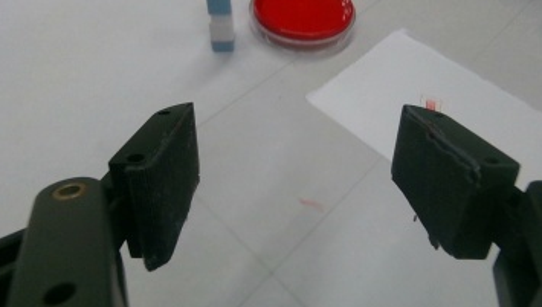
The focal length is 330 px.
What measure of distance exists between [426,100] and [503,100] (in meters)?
0.054

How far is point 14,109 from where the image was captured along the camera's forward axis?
0.668 ft

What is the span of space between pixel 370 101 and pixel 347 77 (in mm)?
25

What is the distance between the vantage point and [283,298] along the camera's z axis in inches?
5.91

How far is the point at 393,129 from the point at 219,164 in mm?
109

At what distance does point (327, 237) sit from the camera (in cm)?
16.7

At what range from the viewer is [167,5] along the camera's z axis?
26.6 cm

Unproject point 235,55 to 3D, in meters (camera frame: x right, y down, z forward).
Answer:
(-0.025, -0.069, 0.237)

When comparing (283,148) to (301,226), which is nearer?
(301,226)

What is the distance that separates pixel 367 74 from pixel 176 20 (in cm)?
14.9

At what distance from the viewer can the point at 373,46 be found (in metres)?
0.248

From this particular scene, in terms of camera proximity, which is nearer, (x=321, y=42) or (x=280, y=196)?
(x=280, y=196)

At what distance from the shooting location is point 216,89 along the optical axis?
0.219 metres

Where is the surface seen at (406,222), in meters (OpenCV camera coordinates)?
(0.072, 0.036, 0.173)

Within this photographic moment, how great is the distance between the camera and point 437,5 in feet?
0.917

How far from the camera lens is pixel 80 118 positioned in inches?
7.94

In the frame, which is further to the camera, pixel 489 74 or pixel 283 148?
pixel 489 74

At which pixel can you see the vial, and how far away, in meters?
(219, 12), 0.218 meters
